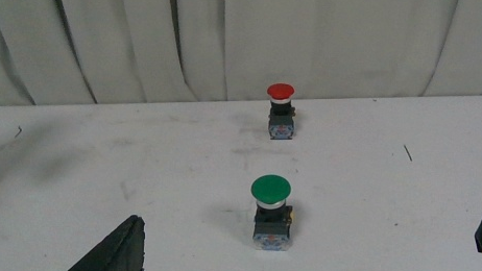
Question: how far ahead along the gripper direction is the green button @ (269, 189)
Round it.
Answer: Looking down the gripper's axis, the fingertips are behind the green button @ (269, 189) by 23 cm.

